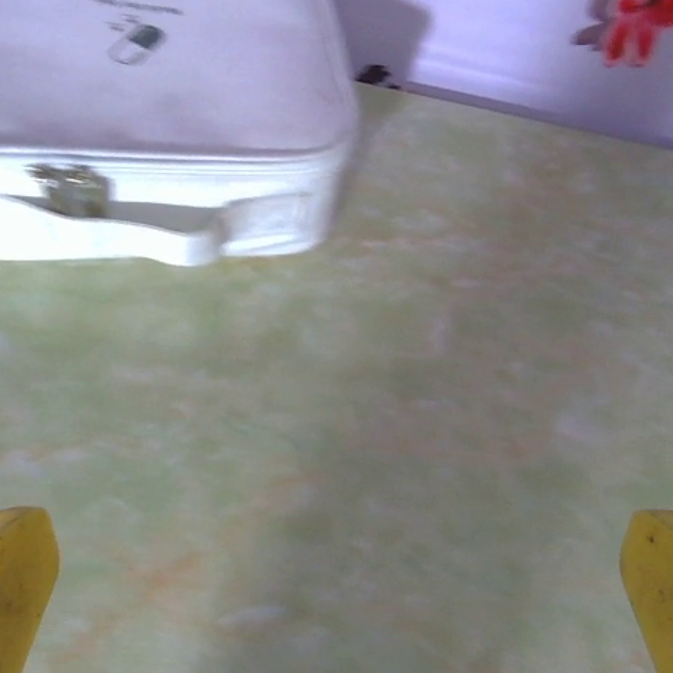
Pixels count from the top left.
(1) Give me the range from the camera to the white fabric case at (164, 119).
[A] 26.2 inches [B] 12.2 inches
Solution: B
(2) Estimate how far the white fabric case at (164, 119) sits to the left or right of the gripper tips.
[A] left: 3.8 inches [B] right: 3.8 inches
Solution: A
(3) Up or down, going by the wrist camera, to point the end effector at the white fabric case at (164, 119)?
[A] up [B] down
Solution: A
